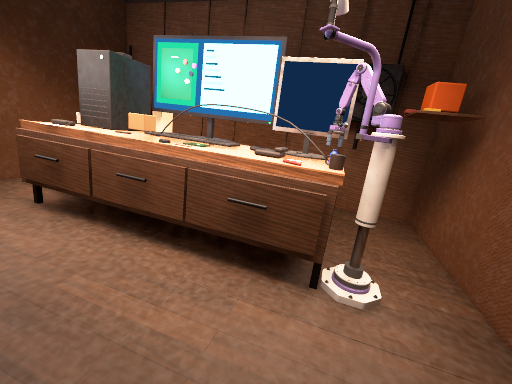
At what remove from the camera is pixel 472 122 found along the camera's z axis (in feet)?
6.693

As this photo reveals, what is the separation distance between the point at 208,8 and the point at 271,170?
3215mm

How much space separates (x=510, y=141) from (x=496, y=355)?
1.259 m

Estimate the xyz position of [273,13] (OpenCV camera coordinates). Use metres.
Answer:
(0.226, -2.308, 3.121)

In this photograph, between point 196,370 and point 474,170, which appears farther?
point 474,170

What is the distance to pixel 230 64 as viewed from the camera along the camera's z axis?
2183 millimetres

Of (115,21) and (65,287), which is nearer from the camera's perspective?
(65,287)

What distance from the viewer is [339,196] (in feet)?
10.864

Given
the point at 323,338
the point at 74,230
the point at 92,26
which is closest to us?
the point at 323,338

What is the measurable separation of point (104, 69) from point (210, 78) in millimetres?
929

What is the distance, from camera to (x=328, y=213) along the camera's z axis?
1.315 m

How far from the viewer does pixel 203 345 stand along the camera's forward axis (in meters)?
1.036

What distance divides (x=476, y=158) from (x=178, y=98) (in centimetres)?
263.4

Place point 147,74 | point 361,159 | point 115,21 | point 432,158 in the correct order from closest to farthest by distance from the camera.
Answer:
point 147,74 → point 432,158 → point 361,159 → point 115,21

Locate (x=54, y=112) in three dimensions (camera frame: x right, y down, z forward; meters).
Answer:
(-2.608, -1.029, 3.125)

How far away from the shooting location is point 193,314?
3.920 ft

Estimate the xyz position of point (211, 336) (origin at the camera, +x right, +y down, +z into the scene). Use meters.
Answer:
(-0.200, 0.649, 1.085)

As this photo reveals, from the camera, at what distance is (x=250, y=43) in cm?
209.8

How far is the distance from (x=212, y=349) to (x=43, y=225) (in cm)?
173.2

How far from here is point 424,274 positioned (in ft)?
6.142

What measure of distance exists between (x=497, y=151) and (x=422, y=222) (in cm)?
117.7

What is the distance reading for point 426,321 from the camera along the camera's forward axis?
4.456 feet

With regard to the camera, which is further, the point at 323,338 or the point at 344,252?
the point at 344,252
